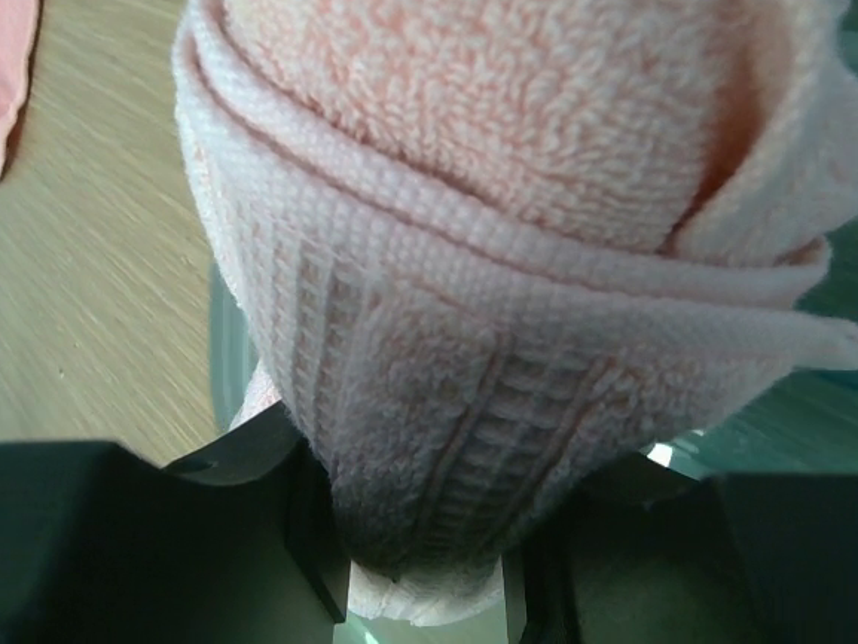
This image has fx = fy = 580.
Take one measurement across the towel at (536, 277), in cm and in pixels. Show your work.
Physical size ≈ 8.2 cm
Edges: (225, 277), (823, 277)
Size in pixels = 823 - 225 = 598 px
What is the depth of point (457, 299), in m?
0.068
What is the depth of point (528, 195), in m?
0.066
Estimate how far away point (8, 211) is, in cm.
55.1
